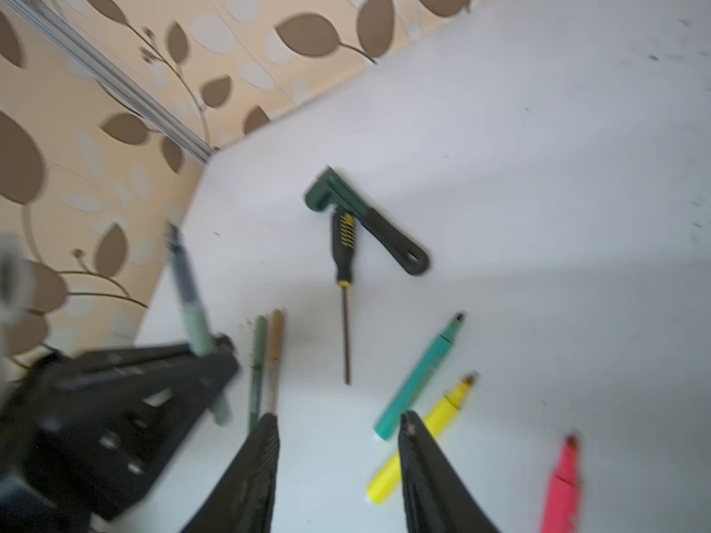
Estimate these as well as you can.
(1) Should the gripper head right in the camera's view if it wants to get sideways closer to the dark green pen located at (258,360)?
Solution: No
(2) To touch the dark green pen located at (258,360) and then the teal pen located at (418,378), should the gripper travel to the left or right?
Solution: Right
(3) Is `depth(the dark green pen located at (258,360)) - depth(the teal pen located at (418,378))` negative or positive?
Solution: Positive
